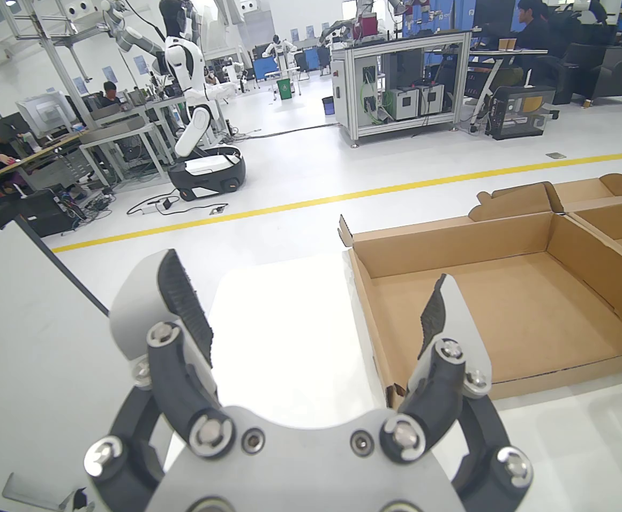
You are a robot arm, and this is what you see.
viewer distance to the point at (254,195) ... 2.38 m.
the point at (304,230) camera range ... 1.81 m.
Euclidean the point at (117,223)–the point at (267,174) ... 1.55 m.
